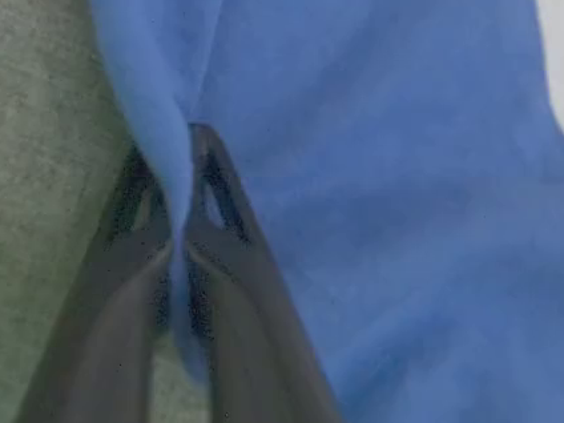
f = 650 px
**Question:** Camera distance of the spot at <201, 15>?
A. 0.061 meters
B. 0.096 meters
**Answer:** B.

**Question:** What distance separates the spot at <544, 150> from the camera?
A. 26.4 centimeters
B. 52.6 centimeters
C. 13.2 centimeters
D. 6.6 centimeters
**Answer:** C.

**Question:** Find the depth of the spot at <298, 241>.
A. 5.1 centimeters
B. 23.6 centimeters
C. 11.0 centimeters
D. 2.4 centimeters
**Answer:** C.

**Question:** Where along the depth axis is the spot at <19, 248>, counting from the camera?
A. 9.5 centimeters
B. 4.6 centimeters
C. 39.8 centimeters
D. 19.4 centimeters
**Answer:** A.

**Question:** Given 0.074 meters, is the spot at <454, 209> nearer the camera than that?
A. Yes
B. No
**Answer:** B.

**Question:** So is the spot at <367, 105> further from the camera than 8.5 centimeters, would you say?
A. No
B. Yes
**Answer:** B.

